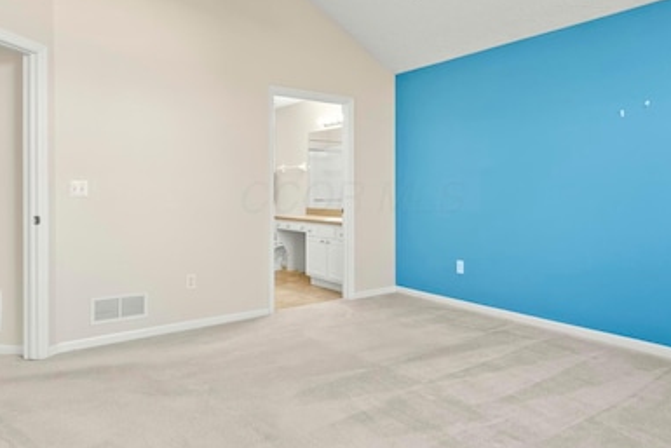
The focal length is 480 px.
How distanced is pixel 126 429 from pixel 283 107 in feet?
19.3

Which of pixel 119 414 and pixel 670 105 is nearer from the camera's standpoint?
pixel 119 414

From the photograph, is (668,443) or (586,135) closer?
(668,443)

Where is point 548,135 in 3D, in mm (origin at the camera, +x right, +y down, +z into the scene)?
(1831, -770, 4031)

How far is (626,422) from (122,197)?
3567 millimetres

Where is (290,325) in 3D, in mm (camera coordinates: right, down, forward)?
(-385, 863, 4244)

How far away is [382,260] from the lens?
5.48 m

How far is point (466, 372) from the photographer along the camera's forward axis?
3.13 meters

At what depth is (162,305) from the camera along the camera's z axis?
3975mm

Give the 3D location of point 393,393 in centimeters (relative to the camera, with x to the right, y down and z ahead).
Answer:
(34, 97, 283)

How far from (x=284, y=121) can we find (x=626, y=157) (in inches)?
203

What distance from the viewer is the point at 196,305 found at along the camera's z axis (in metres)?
4.14

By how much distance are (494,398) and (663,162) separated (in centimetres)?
210

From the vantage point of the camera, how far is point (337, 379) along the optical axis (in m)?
3.05

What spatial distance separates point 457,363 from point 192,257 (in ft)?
7.49

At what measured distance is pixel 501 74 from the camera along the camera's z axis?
437 centimetres

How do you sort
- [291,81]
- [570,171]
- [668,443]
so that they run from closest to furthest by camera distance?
[668,443] → [570,171] → [291,81]

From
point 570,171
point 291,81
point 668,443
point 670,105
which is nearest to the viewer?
point 668,443

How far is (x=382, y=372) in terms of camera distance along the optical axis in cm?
315

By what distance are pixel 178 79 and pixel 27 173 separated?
1309 mm

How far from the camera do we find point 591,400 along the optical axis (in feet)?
8.86

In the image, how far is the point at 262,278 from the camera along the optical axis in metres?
4.51

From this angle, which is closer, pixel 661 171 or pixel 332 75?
pixel 661 171
